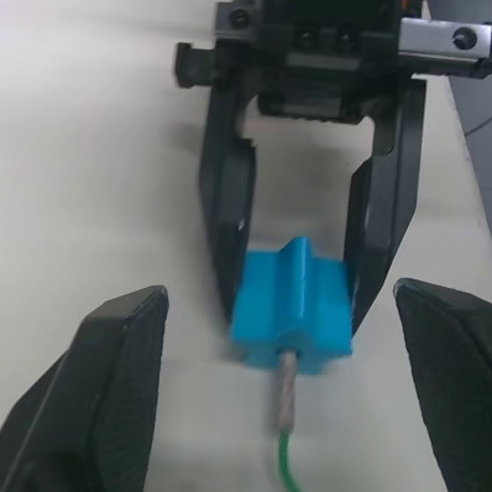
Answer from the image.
Input: How wide does the hand have to open to take the sky blue block? I need it in mm. Leave out the unit.
Output: 32
